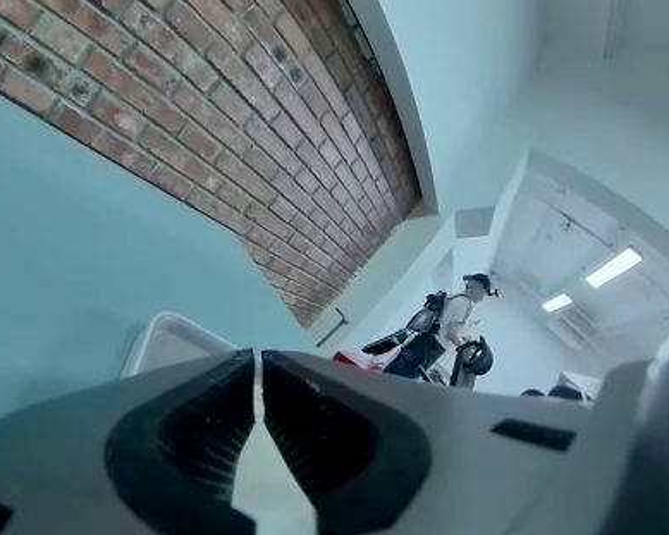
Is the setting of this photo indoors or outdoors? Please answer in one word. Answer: Indoors
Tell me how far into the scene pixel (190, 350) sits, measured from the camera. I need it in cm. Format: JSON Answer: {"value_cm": 21.7}
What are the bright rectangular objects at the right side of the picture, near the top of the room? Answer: Ceiling lights
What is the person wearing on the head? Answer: A dark cap
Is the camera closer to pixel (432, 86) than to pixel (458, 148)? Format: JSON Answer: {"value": true}
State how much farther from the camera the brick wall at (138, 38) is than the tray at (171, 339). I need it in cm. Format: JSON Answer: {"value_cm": 7.2}
